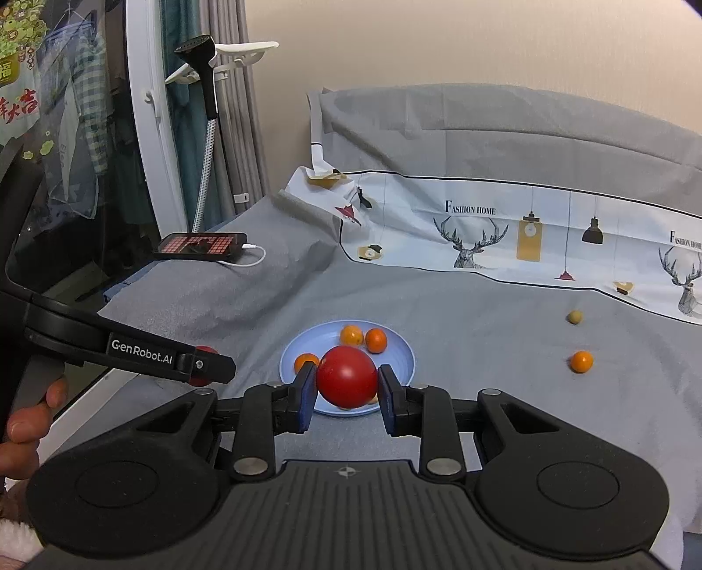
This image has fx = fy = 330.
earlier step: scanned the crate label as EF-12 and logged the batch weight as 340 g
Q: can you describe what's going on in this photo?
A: a black gripper is holding a round red fruit or vegetable that looks like a tomato, in front of a plate with small orange ones on it. the plate sits on a big grey cloth with a white band printed with deer heads and lamps. on the left there's a black arm labelled genrobot.ai, part of a hand, and a window with clothes behind the glass.
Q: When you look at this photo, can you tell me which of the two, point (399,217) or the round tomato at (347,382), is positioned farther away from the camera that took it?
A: point (399,217)
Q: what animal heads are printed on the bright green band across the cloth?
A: the band is actually white, not green, and the heads on it are deer.
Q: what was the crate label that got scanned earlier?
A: the crate label was EF-12.
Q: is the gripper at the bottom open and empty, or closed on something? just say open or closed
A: closed
